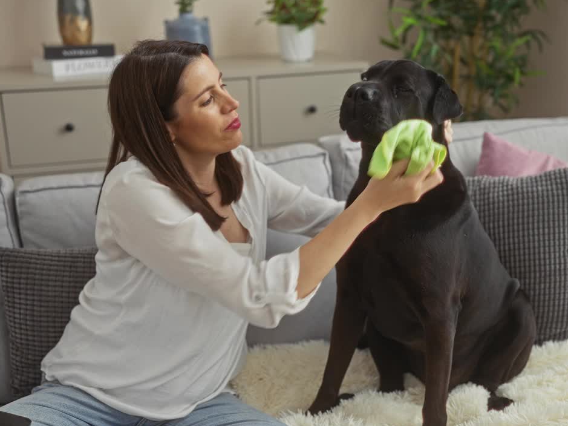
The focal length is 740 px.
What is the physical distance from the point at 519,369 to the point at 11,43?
2.43 metres

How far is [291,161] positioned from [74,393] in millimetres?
775

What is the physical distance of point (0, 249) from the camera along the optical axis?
1567 millimetres

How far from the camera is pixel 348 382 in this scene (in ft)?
5.41

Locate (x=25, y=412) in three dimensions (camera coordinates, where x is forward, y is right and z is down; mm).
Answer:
(1298, -453, 350)

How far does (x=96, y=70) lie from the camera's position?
280cm

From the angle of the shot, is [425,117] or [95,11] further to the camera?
[95,11]

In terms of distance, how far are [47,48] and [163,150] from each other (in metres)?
1.68

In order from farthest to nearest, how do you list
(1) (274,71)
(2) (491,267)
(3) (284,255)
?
(1) (274,71) → (2) (491,267) → (3) (284,255)

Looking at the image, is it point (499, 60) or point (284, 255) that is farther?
point (499, 60)

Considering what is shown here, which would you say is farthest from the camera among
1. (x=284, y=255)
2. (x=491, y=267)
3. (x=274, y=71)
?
(x=274, y=71)

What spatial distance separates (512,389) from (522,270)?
284 millimetres

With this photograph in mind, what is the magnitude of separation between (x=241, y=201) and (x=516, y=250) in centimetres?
67

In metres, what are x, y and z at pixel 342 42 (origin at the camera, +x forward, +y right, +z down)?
(3.44, 0.27, -0.80)

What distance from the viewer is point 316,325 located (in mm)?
1794

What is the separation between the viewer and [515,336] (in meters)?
1.55

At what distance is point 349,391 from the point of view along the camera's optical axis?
5.36 feet

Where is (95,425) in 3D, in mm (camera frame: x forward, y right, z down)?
(1348, -344, 388)

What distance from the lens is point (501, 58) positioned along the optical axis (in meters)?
3.17

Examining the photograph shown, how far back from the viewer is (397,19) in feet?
11.3

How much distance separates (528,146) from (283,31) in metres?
1.28

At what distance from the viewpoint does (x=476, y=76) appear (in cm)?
323
